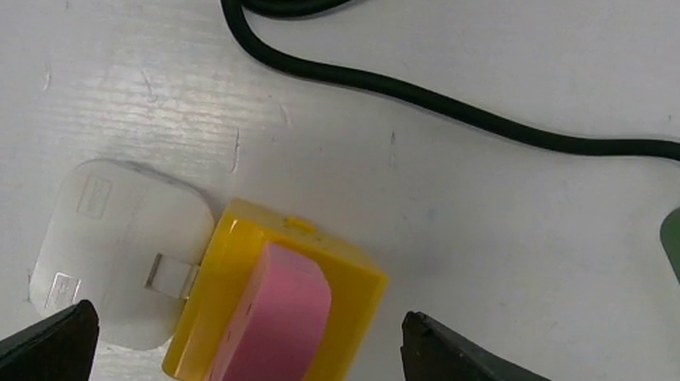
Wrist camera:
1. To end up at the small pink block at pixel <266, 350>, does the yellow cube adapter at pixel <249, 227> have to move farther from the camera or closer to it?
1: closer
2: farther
1
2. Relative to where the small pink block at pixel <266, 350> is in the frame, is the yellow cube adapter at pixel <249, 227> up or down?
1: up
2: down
1
